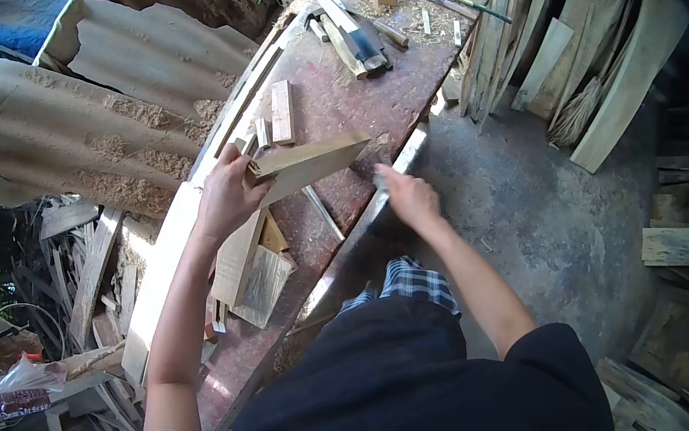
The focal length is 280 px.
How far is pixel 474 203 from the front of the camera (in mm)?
1235

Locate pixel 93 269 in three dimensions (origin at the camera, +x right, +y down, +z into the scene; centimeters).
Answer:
(-176.6, 34.7, 138.0)

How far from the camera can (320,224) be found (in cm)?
70.4

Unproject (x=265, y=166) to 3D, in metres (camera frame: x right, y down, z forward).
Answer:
(-0.110, -0.071, 0.386)

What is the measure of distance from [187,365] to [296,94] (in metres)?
0.692

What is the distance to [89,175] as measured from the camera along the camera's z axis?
844 mm

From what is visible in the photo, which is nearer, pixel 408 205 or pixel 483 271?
pixel 483 271

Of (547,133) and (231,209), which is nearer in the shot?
(231,209)

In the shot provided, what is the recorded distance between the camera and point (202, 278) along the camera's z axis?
12.02 inches

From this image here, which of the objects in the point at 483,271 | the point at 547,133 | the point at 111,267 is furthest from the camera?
the point at 111,267

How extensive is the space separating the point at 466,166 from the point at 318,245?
88.8cm

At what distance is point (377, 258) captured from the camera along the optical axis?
1.402m

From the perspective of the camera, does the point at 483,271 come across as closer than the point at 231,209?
No

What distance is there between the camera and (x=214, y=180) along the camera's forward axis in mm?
330

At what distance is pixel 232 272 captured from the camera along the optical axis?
2.054 feet

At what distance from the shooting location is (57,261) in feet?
5.510

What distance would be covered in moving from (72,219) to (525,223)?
343.8cm

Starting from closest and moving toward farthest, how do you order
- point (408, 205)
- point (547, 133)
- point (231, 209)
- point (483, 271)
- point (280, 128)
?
point (231, 209)
point (483, 271)
point (408, 205)
point (280, 128)
point (547, 133)

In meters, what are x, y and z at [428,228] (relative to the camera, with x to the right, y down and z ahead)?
(0.132, 0.018, 0.430)

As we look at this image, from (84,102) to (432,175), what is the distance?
1.574 m

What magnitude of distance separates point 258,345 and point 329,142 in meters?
0.582

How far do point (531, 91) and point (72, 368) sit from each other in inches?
93.92

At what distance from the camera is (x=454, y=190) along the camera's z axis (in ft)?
4.102
